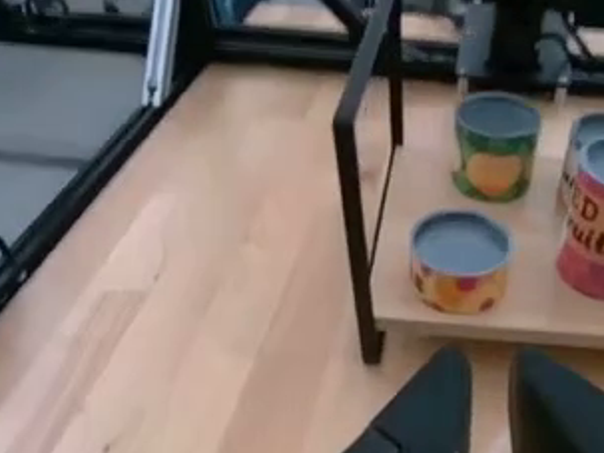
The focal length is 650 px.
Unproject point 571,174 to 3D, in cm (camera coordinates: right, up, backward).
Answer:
(19.4, 3.9, -45.0)

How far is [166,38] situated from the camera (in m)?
0.724

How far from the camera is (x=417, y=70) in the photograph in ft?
2.424

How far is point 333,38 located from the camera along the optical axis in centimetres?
78.8

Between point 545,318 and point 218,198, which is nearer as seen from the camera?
point 545,318

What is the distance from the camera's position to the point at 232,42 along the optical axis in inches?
31.83

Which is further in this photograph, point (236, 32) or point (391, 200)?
point (236, 32)

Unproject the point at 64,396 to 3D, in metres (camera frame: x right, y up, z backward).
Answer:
(-0.143, -0.105, -0.427)

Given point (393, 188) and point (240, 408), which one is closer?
point (240, 408)

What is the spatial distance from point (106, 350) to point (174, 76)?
39.3cm

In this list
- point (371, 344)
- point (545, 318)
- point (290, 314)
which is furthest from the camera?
point (290, 314)

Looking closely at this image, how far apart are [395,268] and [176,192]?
0.791 feet

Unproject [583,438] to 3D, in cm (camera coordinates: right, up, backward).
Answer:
(3.2, -2.4, -6.8)

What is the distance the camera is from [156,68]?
715 mm

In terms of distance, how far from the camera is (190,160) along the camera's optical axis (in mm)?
633

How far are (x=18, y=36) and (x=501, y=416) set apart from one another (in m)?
0.763

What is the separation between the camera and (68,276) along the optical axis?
1.693ft

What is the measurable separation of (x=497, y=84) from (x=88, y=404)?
0.497 meters

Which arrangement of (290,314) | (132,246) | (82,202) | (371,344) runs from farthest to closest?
(82,202)
(132,246)
(290,314)
(371,344)

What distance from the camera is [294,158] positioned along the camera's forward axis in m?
0.625

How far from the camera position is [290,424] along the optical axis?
0.392m

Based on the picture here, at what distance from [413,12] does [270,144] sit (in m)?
0.358

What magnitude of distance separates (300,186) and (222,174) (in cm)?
7.3
